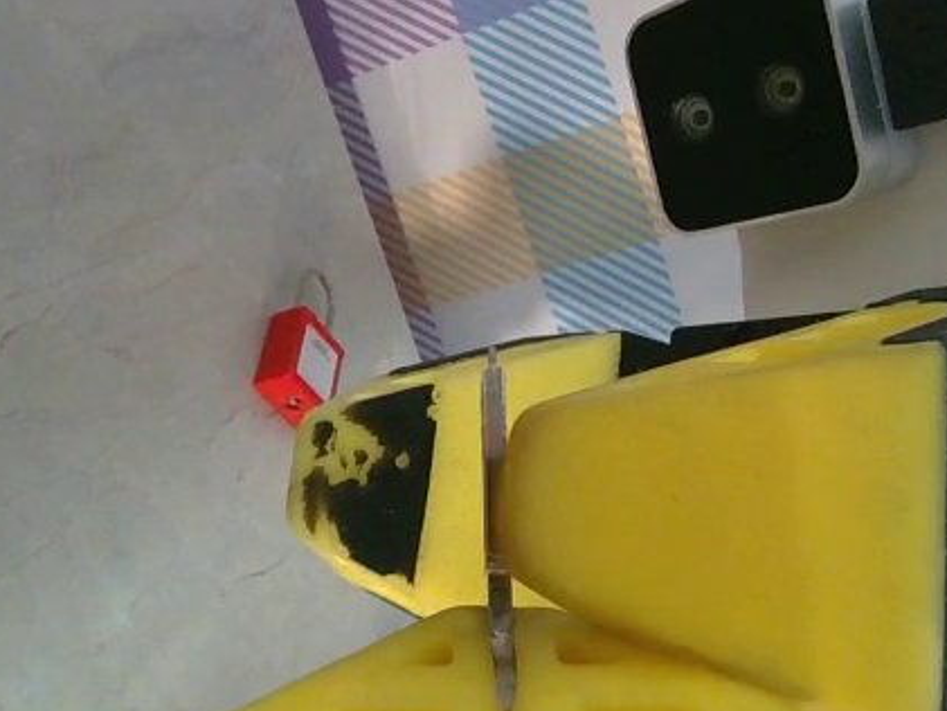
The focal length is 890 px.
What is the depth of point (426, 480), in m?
0.12
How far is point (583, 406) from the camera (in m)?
0.08
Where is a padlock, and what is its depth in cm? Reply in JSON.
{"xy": [302, 363], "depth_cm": 41.2}
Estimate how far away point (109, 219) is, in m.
0.35
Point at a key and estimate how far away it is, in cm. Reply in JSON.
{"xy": [495, 561], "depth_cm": 8.0}
